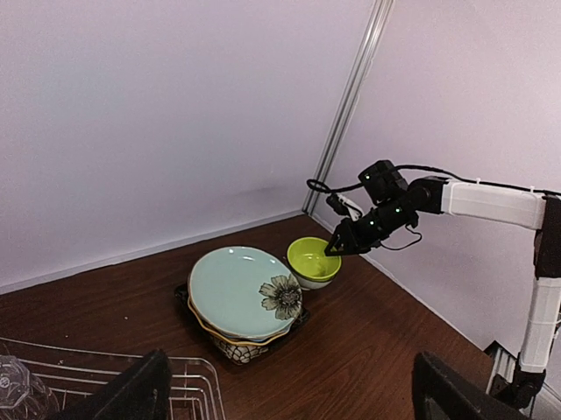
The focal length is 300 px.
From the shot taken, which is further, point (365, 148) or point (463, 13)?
point (365, 148)

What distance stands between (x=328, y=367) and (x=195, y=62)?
1.913ft

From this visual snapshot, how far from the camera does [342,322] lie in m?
0.573

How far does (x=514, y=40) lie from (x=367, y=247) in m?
0.604

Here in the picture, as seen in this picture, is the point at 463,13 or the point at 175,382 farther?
the point at 463,13

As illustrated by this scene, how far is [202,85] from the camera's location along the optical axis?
490 mm

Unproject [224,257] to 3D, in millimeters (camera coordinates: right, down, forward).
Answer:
(-117, 71, 532)

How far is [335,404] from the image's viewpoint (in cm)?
40.9

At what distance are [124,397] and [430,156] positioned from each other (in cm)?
76.7

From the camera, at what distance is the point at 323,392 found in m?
0.424

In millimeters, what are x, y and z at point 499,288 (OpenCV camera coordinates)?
(527, 173, 598)

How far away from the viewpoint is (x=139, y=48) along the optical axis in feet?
1.214

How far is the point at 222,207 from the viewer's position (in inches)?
27.70

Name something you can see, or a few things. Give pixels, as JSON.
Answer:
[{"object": "glass", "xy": [17, 394]}]

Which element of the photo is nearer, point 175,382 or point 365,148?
point 175,382

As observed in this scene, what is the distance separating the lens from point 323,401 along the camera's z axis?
41.0 cm

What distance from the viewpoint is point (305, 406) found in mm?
395

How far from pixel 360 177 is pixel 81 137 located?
0.500m
